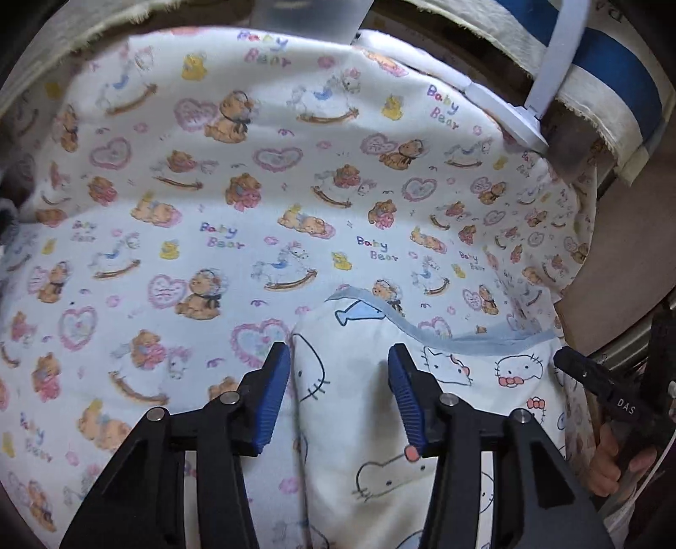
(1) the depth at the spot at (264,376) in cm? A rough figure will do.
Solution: 9
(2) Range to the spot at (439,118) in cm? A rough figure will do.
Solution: 16
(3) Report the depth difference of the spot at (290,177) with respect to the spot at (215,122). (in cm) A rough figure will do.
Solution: 6
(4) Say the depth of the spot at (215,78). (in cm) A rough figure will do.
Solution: 10
